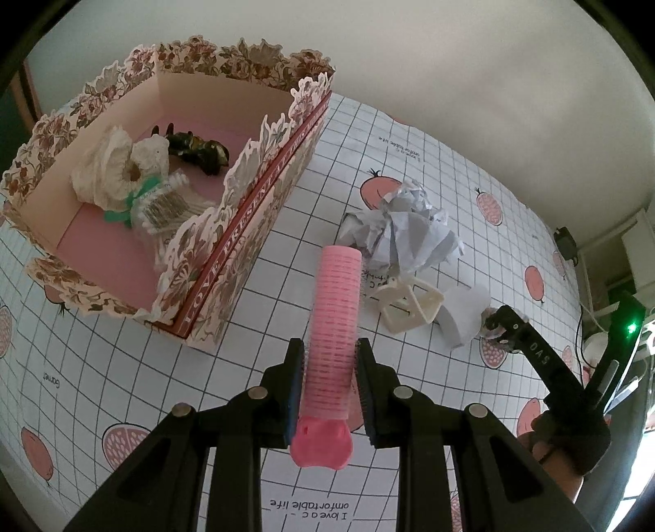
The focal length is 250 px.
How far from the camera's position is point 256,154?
0.357 feet

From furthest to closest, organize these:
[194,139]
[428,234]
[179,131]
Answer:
[179,131] > [194,139] > [428,234]

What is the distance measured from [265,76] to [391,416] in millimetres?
276

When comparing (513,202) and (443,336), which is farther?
(513,202)

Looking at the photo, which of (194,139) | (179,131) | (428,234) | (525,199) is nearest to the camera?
(428,234)

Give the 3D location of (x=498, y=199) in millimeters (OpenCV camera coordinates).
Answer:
(305, -146, 353)

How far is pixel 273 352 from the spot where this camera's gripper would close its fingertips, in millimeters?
73

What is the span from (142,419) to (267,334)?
13.3 centimetres

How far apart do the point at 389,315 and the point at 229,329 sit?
0.429ft

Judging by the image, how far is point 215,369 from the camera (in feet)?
0.561

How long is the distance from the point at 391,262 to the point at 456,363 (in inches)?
5.50

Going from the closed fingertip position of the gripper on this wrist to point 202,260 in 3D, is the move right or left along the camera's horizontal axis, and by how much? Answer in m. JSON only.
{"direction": "left", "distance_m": 0.052}

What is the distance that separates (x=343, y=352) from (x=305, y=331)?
0.091 m

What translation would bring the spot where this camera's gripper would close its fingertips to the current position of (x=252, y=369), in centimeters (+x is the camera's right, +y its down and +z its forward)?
(-5.5, 3.2, 4.8)

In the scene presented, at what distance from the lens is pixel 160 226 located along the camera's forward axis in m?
0.161

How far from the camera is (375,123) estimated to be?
32.6cm

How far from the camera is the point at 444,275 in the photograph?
0.257m

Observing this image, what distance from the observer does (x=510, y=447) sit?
0.150 ft

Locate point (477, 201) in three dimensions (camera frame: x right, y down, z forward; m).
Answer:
(0.236, -0.123, 0.327)

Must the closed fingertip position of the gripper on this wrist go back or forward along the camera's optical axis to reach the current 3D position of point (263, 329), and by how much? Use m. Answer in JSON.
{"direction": "forward", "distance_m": 0.061}

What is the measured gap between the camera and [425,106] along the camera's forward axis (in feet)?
1.168

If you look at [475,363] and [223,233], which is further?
[475,363]

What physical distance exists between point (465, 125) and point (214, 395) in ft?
1.816

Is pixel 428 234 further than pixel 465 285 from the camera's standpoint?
No

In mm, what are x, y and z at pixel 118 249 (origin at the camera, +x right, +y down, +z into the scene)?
(-190, -29, 173)

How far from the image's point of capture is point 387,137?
0.319 m

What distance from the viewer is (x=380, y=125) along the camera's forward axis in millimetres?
326
